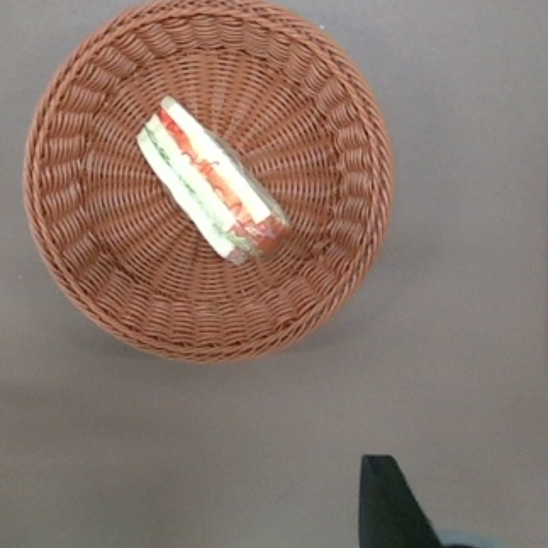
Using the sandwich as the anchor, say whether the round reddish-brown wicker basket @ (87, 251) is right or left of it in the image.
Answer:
Left
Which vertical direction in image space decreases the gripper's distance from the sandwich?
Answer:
Up
